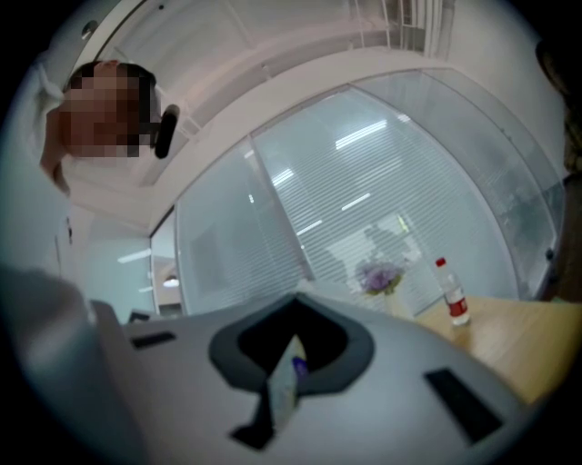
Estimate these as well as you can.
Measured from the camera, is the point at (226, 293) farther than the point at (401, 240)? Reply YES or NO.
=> YES.
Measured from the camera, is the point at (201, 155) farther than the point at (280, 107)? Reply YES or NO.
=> YES.
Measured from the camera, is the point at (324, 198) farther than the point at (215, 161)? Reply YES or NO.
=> NO.
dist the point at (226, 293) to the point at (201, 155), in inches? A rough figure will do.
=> ~59 in
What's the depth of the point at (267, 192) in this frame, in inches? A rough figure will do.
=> Looks like 34 in.
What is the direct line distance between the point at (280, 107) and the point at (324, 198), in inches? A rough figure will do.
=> About 43 in.
